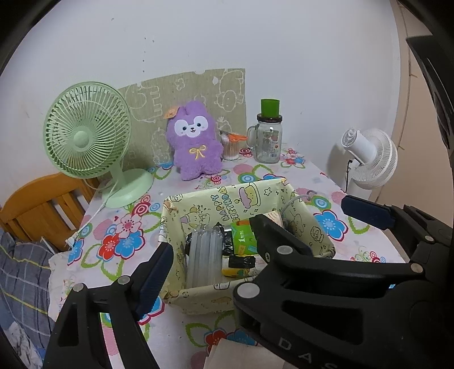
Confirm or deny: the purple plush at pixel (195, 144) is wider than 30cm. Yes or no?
no
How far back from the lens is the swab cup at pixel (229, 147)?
50.3cm from the camera.
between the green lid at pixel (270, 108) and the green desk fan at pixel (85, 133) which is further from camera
The green lid is farther.
